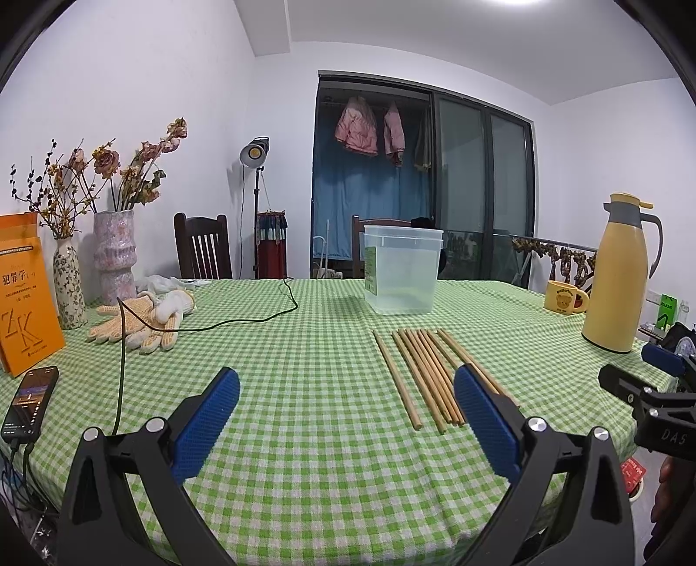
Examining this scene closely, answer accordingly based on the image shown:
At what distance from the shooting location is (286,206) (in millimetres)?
1953

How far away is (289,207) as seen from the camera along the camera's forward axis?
1965 mm

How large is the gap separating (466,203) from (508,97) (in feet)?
4.596

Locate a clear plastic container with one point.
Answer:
(403, 274)

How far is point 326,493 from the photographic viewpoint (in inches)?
5.85

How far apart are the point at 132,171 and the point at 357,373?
2.671 ft

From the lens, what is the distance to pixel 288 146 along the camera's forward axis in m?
1.836

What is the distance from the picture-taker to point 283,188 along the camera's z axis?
1.913 metres

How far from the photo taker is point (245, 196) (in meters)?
1.759

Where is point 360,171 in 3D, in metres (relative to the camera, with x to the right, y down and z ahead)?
(0.201, -1.522, 3.079)

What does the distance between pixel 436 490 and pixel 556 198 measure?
10.725 feet

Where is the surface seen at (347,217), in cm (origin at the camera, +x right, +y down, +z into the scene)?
(3.9, -95.6, 328.1)

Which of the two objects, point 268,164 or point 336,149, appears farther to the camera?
point 336,149

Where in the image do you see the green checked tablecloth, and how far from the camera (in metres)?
(305, 392), 0.273 metres

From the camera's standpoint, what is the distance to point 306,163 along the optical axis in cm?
191.3

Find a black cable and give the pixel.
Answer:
(241, 320)

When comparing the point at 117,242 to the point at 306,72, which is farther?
the point at 306,72

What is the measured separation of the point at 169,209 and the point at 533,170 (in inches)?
126.67

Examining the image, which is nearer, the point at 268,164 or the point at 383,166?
the point at 268,164

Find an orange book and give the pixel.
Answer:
(24, 301)

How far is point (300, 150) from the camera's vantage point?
1.870 metres

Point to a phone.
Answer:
(28, 401)
